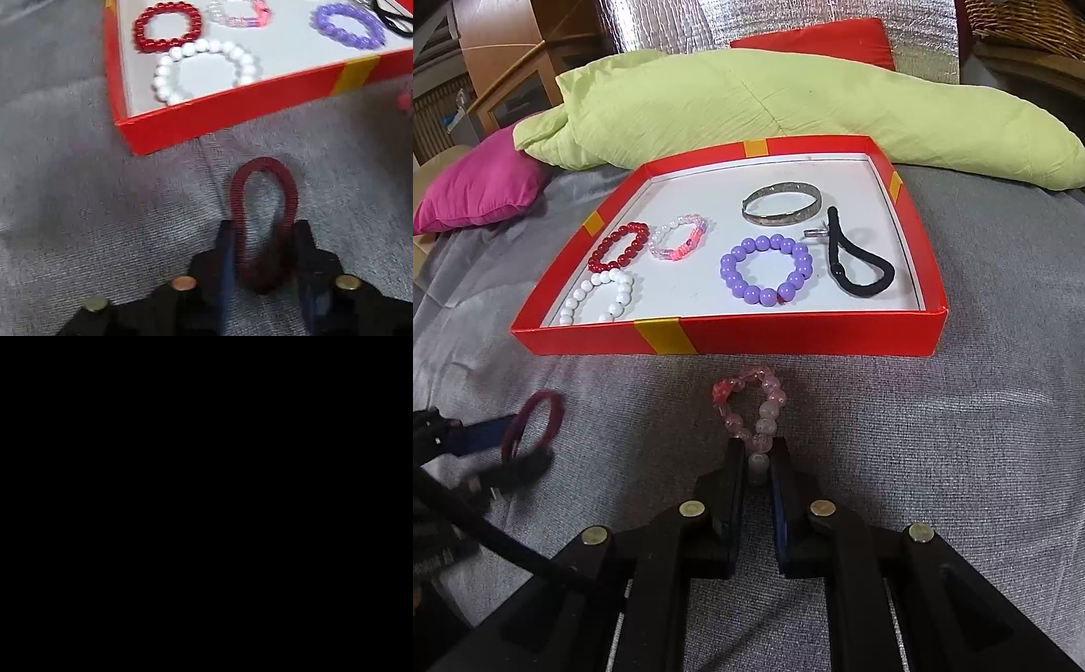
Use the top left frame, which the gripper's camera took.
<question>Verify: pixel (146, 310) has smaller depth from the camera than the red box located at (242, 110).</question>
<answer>yes</answer>
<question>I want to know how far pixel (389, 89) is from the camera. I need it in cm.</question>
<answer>about 15.8 centimeters</answer>
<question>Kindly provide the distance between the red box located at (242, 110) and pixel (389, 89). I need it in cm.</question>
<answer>about 10.5 centimeters</answer>
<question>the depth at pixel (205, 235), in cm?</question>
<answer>about 13.0 centimeters</answer>
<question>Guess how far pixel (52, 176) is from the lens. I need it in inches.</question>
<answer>about 6.2 inches</answer>
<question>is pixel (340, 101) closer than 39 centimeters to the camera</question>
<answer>yes</answer>
